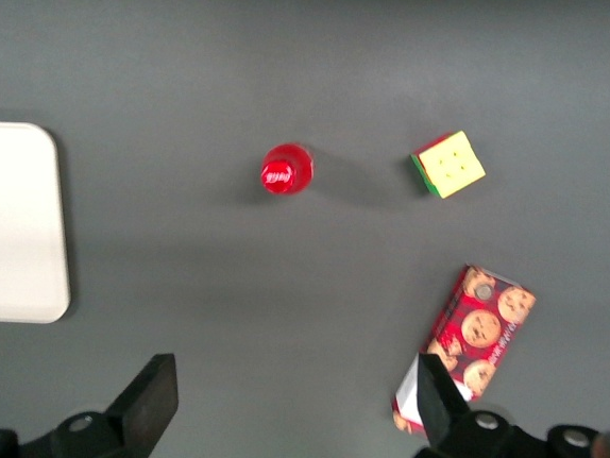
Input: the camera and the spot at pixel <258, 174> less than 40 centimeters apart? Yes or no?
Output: no
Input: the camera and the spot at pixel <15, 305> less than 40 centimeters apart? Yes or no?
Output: no
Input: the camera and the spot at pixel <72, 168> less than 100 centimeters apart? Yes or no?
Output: yes
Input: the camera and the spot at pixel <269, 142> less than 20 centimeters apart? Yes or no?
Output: no
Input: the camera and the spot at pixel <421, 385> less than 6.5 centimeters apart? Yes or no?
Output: no
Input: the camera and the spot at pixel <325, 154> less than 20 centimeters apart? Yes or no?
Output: no
